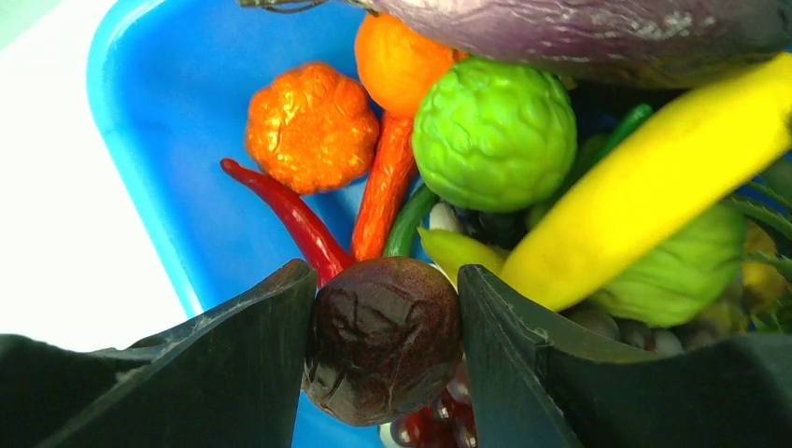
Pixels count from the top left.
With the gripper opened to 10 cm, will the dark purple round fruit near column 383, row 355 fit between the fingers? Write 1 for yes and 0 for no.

1

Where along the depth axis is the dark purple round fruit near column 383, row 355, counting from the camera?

about 11.5 cm

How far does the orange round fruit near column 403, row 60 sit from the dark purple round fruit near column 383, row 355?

about 14.0 cm

